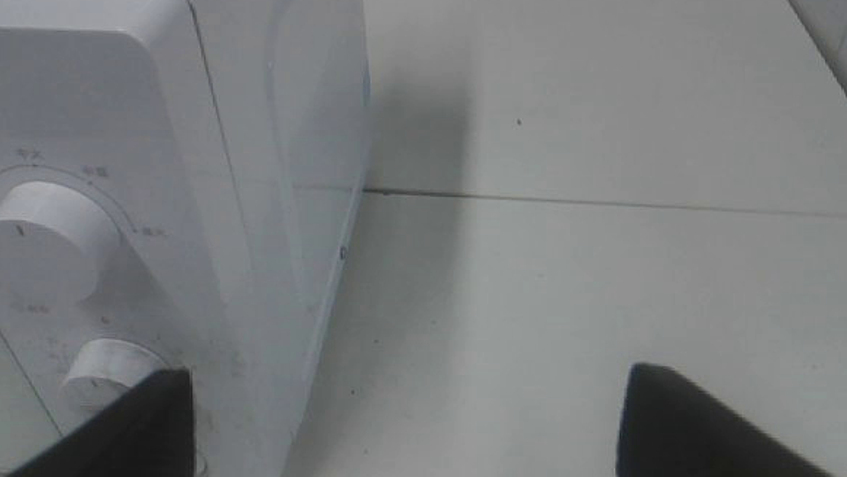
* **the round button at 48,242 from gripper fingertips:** 14.8 cm
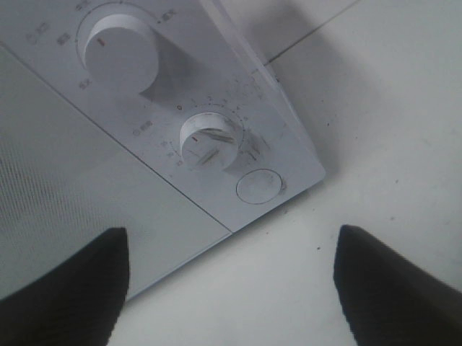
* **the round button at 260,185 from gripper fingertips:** 15.3 cm
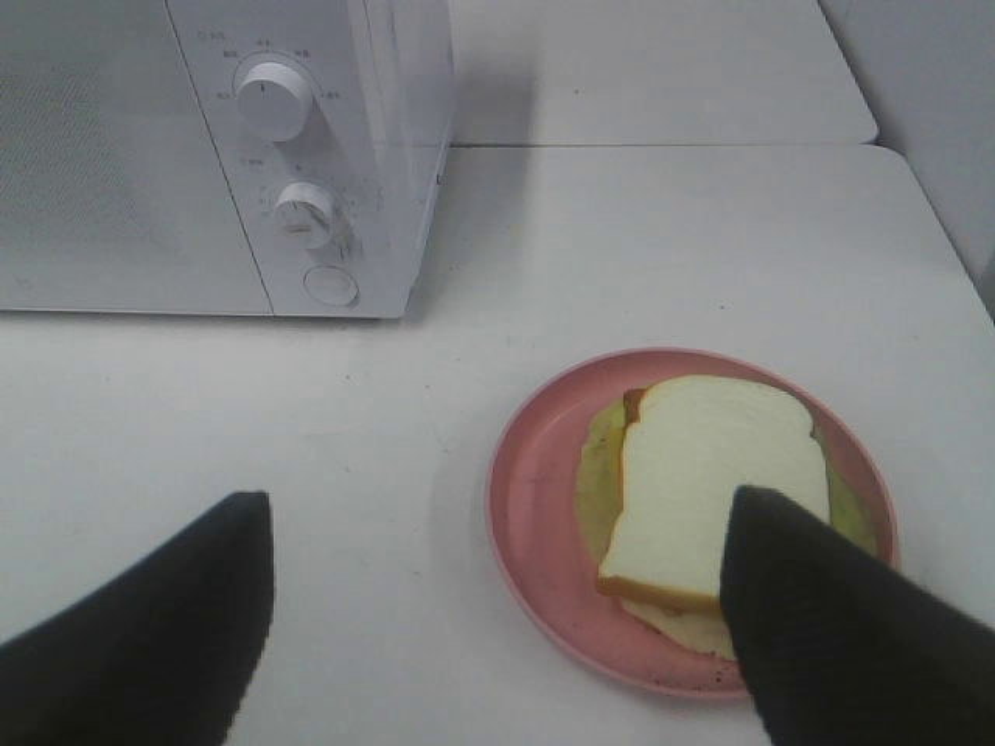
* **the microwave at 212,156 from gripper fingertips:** 39.6 cm
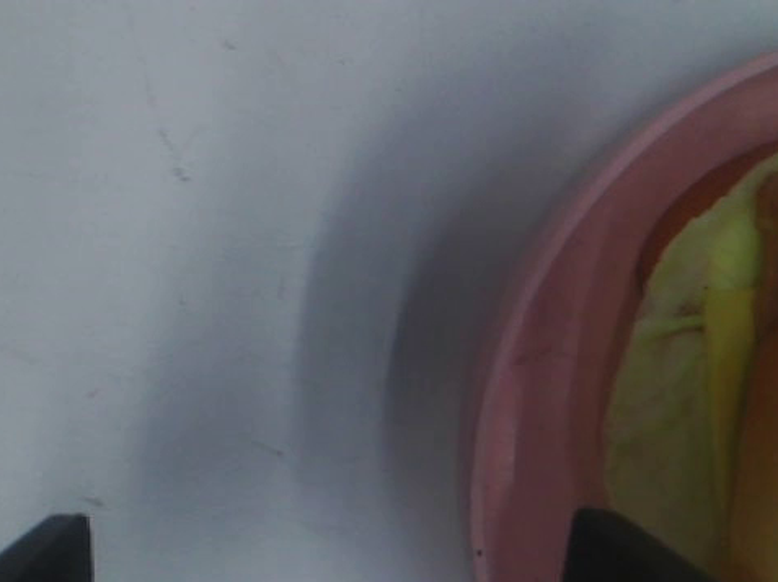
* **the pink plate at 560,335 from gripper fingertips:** 11.3 cm
